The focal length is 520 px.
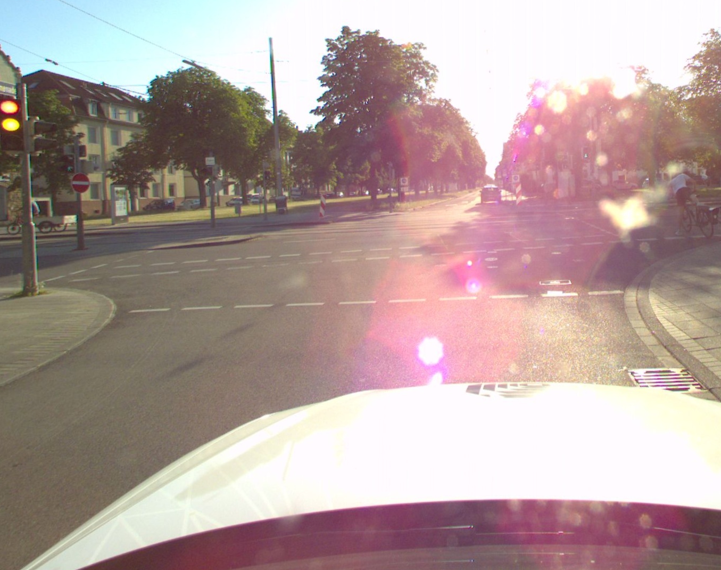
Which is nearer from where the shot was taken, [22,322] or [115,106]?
[22,322]

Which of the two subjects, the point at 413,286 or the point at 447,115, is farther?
the point at 447,115

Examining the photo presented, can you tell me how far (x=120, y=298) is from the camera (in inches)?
372

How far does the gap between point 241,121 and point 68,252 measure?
1871 inches

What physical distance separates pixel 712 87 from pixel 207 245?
31.8 m

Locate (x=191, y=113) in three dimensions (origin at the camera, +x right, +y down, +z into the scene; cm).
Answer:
(-1873, -1973, 6433)

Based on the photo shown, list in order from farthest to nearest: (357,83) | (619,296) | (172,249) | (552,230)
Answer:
(357,83) → (172,249) → (552,230) → (619,296)

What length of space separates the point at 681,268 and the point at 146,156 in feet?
205

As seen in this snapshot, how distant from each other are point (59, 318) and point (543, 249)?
833 cm

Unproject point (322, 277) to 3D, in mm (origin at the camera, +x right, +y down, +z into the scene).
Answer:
(-582, -146, 9759)

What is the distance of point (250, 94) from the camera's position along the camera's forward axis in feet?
236

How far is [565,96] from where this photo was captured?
110 ft

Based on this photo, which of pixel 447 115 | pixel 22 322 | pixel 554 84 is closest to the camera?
pixel 22 322

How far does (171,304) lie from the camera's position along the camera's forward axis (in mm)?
8527

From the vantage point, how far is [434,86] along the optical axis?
46.7m

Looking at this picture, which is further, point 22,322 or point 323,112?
point 323,112

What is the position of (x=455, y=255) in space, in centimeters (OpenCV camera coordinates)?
(203, -56, 1095)

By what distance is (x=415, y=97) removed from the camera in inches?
1812

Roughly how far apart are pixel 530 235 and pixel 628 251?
3834 mm

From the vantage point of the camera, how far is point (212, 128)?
61562 millimetres

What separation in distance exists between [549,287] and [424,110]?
4048 cm

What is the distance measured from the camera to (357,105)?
123 ft

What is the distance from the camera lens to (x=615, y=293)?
654 cm
